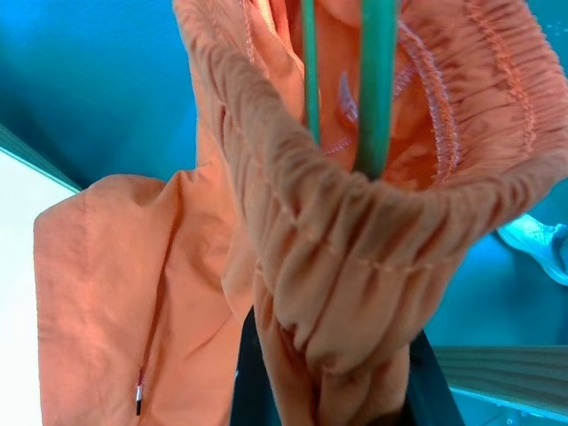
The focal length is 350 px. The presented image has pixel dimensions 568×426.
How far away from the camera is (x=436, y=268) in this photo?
0.07 m

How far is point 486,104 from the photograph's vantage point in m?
0.09

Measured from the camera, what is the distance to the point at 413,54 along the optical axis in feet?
0.35

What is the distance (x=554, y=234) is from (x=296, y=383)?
3.596 feet

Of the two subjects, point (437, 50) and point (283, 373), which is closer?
point (283, 373)

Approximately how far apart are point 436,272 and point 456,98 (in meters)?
0.06

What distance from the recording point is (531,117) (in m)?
0.09

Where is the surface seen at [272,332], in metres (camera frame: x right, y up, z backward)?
(-0.001, -0.022, -0.065)

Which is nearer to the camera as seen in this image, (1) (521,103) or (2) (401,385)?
(2) (401,385)

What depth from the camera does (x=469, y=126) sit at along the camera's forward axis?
0.10m

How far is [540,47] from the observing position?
90 millimetres

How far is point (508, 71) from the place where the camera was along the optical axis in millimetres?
92

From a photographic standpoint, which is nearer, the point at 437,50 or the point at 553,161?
the point at 553,161

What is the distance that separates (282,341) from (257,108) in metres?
0.04

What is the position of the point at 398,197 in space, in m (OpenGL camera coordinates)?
(0.021, 0.003, -0.063)

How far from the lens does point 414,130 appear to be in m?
0.11

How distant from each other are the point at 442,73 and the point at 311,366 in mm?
91

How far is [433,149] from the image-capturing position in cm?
10.7

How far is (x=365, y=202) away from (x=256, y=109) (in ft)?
0.09

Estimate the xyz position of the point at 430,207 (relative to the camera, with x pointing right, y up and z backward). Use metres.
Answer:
(0.028, 0.001, -0.064)

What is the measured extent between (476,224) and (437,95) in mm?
54
